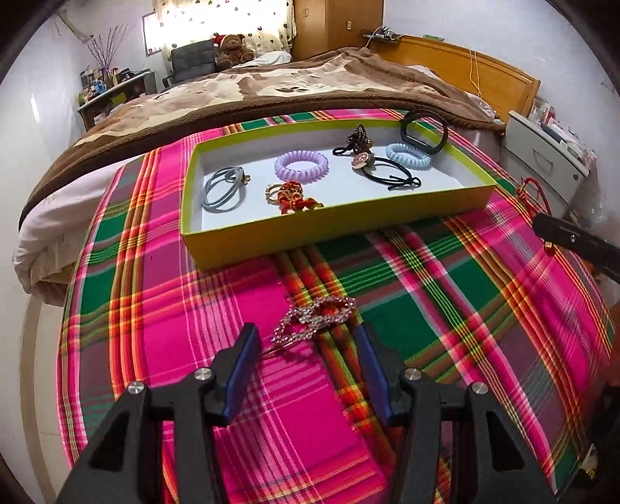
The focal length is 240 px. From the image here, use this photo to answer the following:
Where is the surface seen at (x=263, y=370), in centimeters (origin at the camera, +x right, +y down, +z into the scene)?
(-2.2, 5.3, 11.2)

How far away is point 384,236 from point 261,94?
81.4cm

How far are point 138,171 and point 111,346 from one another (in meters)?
0.24

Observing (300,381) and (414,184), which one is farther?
(414,184)

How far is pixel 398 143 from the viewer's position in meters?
0.27

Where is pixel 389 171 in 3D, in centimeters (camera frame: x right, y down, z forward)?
(8.5, -9.7, 22.0)

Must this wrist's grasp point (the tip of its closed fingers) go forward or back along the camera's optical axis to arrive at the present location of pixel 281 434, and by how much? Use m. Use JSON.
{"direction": "back", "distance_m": 0.038}

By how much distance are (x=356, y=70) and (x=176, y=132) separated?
127.0cm

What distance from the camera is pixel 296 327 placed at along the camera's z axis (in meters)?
0.13

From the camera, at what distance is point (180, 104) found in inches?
25.46

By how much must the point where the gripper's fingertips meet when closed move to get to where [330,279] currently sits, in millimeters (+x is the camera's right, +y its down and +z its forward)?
(15, -27, 14)

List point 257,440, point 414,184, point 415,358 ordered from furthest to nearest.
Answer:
point 414,184
point 415,358
point 257,440

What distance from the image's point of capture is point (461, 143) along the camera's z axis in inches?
11.84

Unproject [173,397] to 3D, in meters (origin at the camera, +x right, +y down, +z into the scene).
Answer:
(-0.047, 0.046, 0.065)

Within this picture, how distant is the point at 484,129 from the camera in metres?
0.56

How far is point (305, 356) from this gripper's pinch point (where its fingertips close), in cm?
1.8

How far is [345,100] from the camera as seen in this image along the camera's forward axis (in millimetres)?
451

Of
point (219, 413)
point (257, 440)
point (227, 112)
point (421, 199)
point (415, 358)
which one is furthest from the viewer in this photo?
point (227, 112)

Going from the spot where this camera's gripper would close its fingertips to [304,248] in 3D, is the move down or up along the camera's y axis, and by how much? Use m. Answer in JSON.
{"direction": "up", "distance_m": 0.047}

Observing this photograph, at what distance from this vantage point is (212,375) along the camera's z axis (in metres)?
0.07

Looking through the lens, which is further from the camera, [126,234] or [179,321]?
[126,234]

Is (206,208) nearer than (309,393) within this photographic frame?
No

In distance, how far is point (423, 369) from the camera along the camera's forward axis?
0.11 m

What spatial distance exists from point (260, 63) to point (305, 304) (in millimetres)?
2365

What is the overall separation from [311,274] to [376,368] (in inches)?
3.01

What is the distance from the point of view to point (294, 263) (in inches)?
5.99

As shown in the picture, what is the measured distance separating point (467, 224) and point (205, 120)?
1.605 feet
